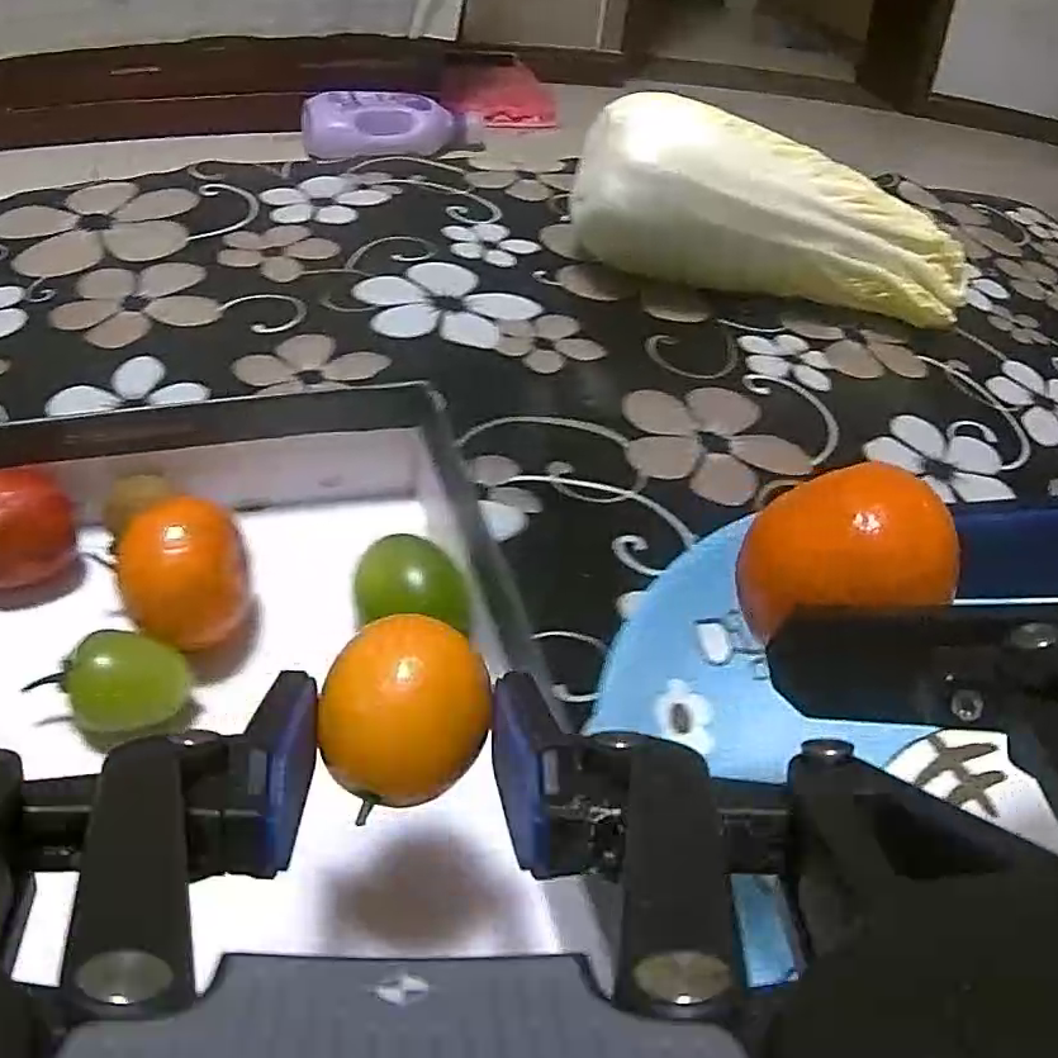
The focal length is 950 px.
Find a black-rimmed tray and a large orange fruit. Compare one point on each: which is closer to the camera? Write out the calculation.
Black-rimmed tray: at (445, 469), depth ~ 26.6 cm
Large orange fruit: at (181, 570), depth ~ 22.7 cm
Depths: 22.7 < 26.6
Closer to the camera: large orange fruit
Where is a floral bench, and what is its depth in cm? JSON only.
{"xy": [153, 289], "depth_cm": 39.6}
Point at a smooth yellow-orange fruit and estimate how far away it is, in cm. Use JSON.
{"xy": [403, 710], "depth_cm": 14.6}
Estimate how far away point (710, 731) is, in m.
0.231
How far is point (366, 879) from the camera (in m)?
0.202
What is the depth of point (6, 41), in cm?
146.0
